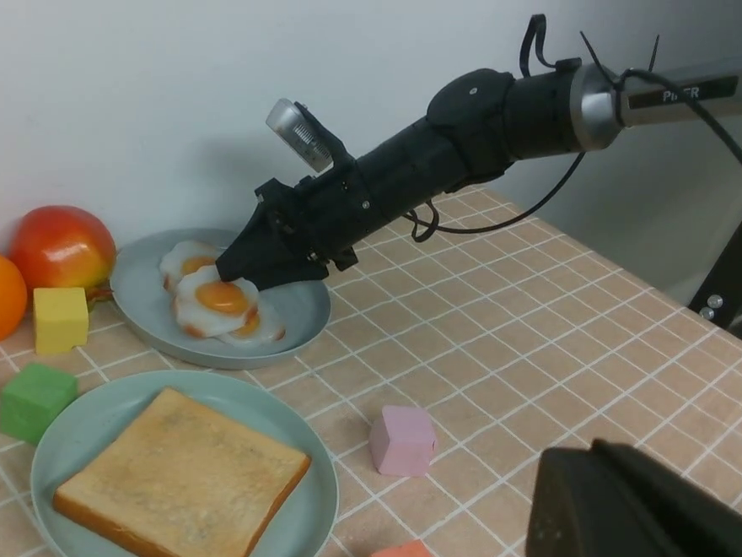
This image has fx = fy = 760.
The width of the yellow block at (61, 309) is 1.5 inches.
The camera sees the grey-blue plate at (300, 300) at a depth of 27.4 inches.
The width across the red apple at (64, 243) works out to 3.0 inches.
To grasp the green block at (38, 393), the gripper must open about 2.0 inches.
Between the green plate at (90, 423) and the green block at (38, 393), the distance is 1.7 inches.
